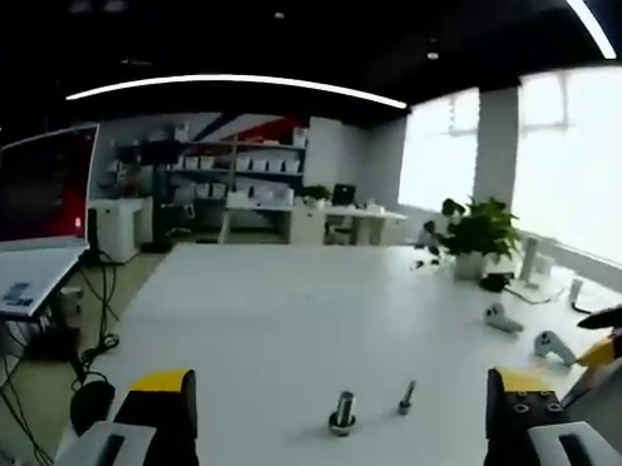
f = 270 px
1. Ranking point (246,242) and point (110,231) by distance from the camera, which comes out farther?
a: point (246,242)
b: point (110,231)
a
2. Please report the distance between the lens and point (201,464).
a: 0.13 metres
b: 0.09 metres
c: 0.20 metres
c
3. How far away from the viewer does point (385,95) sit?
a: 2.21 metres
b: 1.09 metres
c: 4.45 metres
c
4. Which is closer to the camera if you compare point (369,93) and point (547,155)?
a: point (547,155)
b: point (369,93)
a
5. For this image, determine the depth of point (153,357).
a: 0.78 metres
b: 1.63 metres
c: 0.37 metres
c
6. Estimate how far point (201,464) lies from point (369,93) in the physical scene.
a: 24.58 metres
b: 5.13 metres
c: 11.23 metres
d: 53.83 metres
b
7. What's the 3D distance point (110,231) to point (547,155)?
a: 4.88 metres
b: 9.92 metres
a
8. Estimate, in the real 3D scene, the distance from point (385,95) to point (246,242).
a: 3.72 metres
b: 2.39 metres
a
